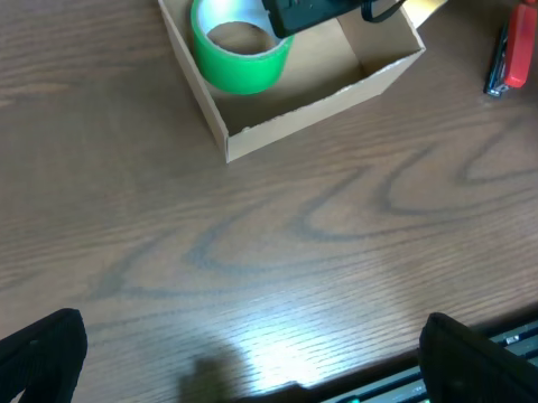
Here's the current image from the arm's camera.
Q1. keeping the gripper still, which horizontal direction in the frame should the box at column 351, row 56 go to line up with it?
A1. left

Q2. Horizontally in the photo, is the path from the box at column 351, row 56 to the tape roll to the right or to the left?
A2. left

